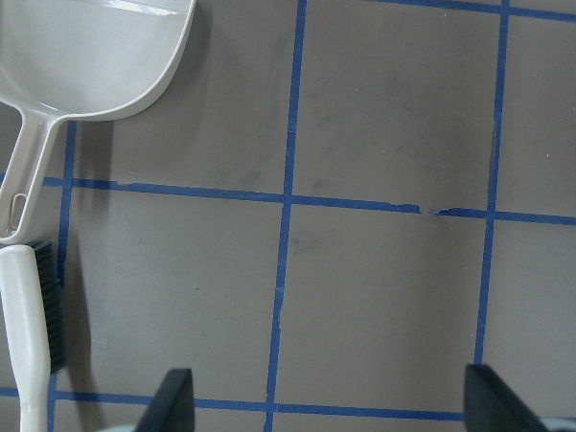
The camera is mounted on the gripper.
From the lens, the point at (446, 210) is about 0.505 meters away.
Measured point to point, the point at (453, 341) and the point at (542, 342) are 0.107 meters apart.
The point at (368, 290) is at a depth of 0.505 meters.
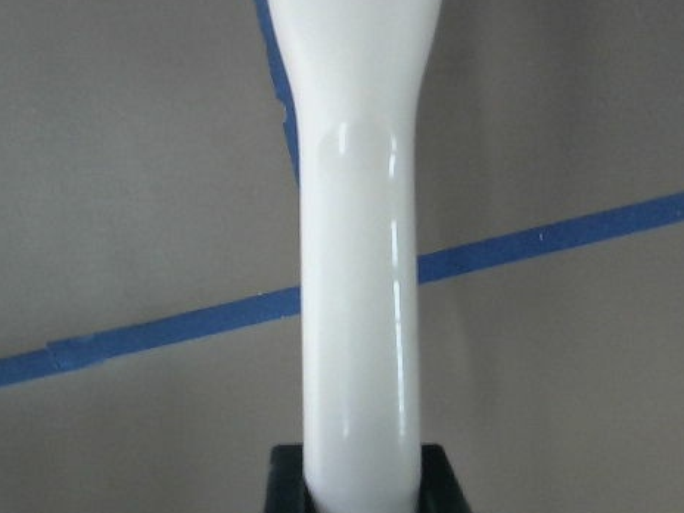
From the lens, the point at (412, 134) is about 0.140 meters away.
Measured point to point, the point at (412, 134) and the point at (267, 426) are 0.139 meters apart.
The point at (267, 426) is at a depth of 0.243 meters.
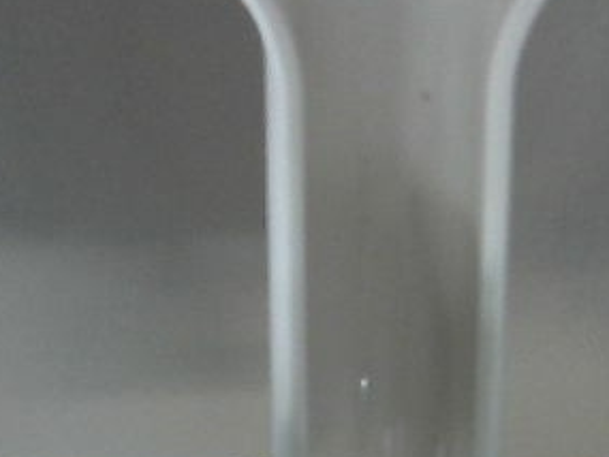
From the lens, the point at (535, 84) is about 0.202 meters away.
Measured point to point, the point at (176, 37) and the point at (535, 84) are 0.072 meters apart.
The point at (338, 436) is at a depth of 0.159 meters.
